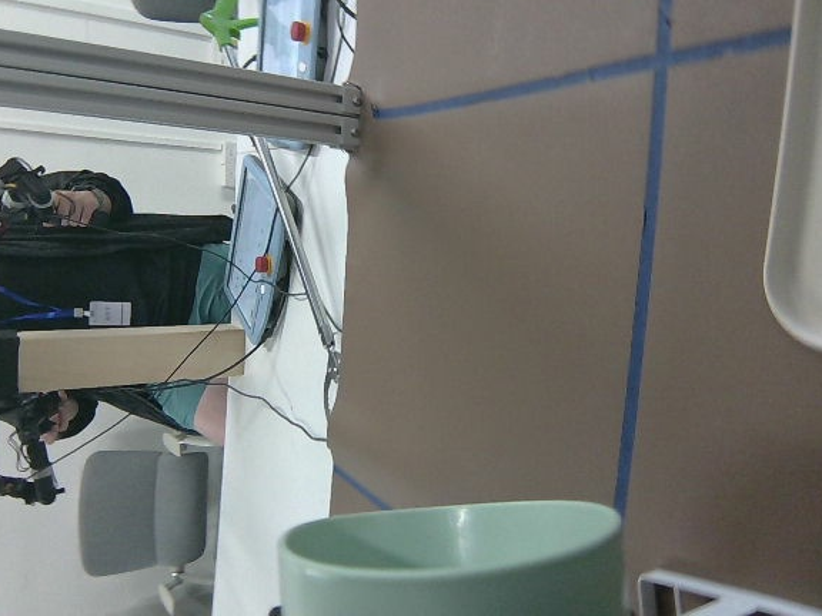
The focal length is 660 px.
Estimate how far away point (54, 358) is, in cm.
116.8
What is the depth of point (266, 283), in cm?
116.1
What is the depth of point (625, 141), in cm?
43.8
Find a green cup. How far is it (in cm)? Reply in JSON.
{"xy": [333, 579], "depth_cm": 16.9}
